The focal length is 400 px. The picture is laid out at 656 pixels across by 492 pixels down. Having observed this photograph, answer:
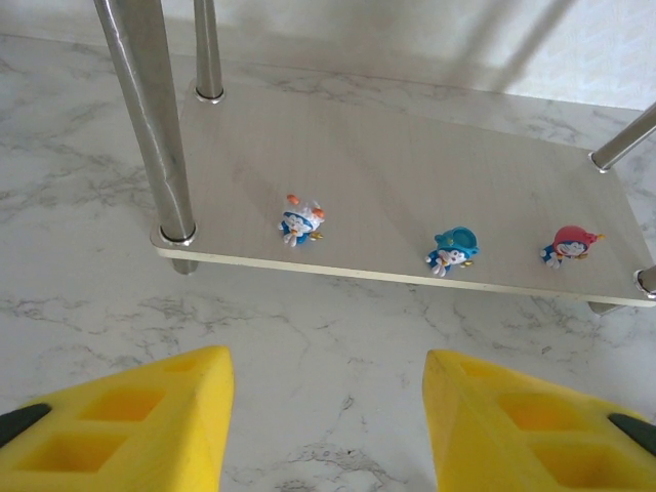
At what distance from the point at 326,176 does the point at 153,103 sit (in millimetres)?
201

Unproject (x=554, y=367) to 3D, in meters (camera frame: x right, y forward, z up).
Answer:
(0.236, 0.413, -0.128)

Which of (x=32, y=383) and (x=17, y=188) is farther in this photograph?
(x=17, y=188)

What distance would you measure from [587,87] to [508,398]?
2.376 ft

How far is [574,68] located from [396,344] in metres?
0.508

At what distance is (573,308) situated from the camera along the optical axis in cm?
45.4

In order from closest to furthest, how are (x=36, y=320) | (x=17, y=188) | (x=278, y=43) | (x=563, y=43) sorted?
1. (x=36, y=320)
2. (x=17, y=188)
3. (x=278, y=43)
4. (x=563, y=43)

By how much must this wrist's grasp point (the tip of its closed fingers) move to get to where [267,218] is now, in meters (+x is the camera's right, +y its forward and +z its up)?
(-0.052, 0.252, 0.052)

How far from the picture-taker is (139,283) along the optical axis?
0.362m

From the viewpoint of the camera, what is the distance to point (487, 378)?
7.5 cm

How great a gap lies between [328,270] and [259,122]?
167 mm

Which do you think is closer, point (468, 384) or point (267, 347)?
point (468, 384)

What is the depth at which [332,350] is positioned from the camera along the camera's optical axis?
1.222 feet

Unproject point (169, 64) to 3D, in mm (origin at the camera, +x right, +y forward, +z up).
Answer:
(-80, 202, 91)

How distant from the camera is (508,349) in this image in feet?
1.352

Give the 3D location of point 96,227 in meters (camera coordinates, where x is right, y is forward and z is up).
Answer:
(-0.218, 0.378, 0.016)

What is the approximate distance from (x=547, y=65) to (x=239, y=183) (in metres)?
0.500

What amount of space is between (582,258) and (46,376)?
49.8 centimetres

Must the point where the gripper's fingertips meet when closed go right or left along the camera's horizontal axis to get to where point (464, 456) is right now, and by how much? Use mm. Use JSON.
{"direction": "right", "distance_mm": 23}

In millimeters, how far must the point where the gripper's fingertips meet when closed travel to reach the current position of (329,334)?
289

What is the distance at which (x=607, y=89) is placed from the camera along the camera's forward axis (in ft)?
2.072

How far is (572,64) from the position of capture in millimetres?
580

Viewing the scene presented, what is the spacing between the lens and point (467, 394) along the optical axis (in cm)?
6.9

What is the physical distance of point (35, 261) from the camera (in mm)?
352

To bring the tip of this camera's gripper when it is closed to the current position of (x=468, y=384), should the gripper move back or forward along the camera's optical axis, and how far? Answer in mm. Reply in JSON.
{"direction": "back", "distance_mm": 23}

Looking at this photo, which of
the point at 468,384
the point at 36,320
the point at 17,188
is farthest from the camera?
the point at 17,188
